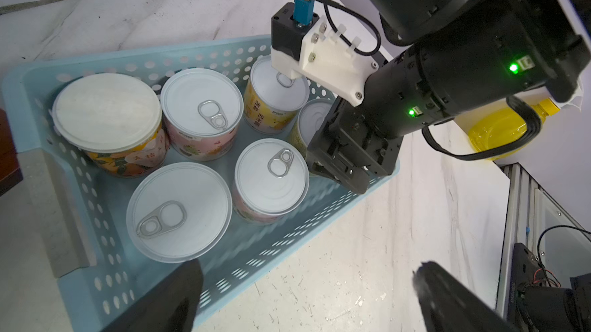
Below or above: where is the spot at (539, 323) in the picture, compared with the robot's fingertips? Below
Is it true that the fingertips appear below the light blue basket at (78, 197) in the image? Yes
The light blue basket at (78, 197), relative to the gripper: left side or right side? Left
